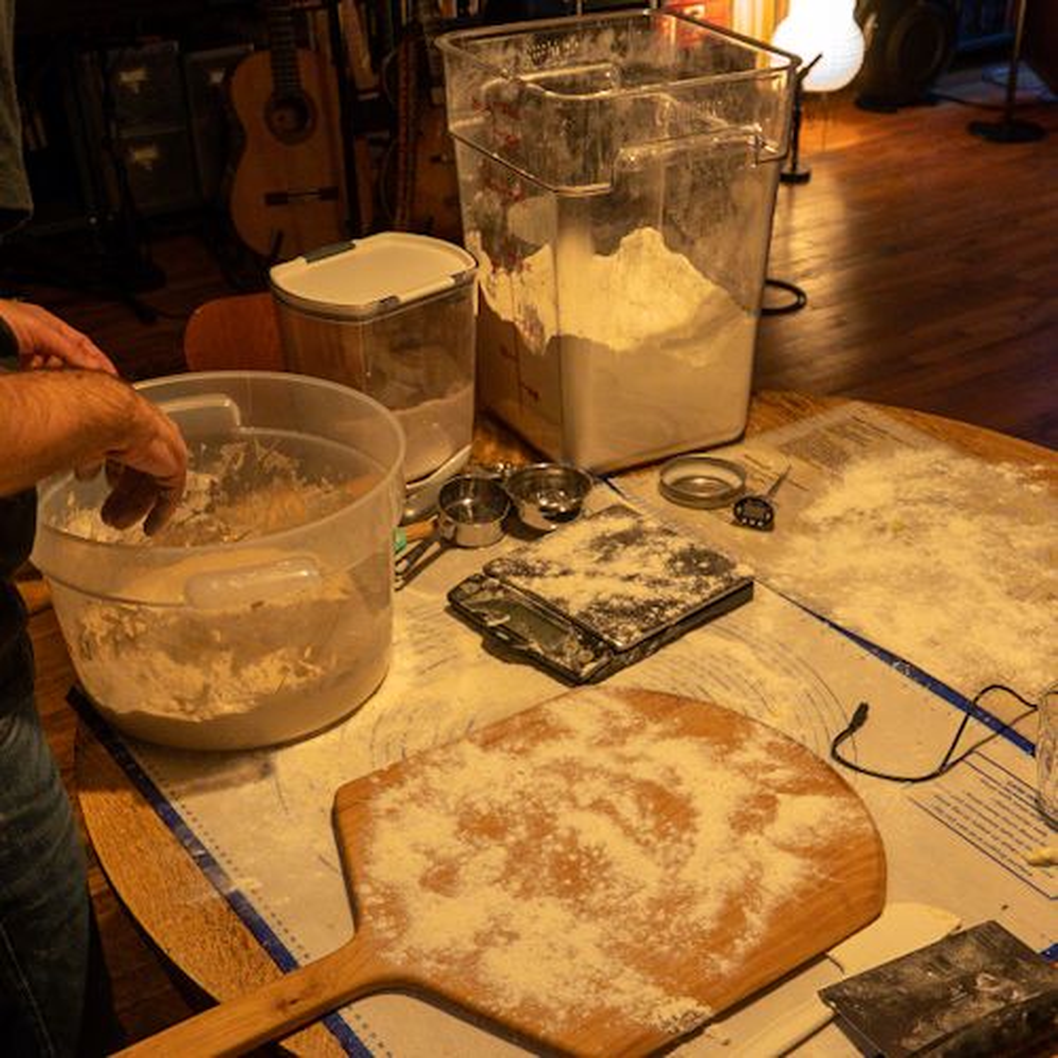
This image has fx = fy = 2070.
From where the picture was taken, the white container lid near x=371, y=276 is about 1.92m away.
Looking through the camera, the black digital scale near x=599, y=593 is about 1.71m away.
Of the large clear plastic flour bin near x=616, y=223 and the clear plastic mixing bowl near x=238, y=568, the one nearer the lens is the clear plastic mixing bowl.
